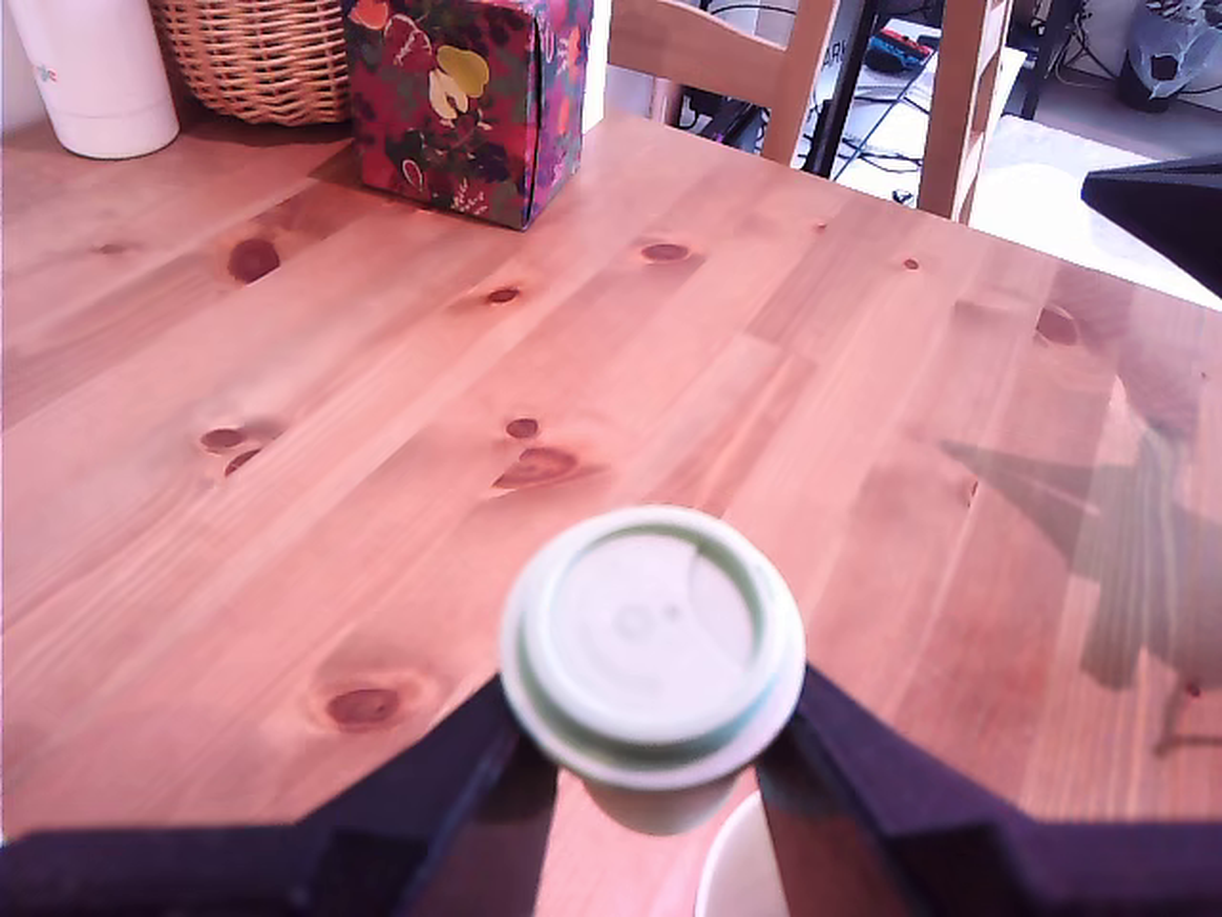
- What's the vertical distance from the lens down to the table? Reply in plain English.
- It's 0.275 m up.
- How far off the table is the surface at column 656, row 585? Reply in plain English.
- Its height is 0.198 m.
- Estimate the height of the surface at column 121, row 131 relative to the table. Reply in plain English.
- Its height is 0.018 m.
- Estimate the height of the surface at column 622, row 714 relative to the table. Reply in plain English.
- Its height is 0.197 m.
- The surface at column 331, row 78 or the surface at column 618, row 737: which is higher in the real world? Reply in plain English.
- The surface at column 618, row 737 is higher.
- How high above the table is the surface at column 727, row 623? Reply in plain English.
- Its height is 0.198 m.
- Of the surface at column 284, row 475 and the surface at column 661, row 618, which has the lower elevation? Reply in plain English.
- It's the surface at column 284, row 475.
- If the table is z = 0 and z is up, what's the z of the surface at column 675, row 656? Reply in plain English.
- Its height is 0.198 m.
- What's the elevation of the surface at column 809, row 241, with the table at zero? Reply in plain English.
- It's 0.000 m up.
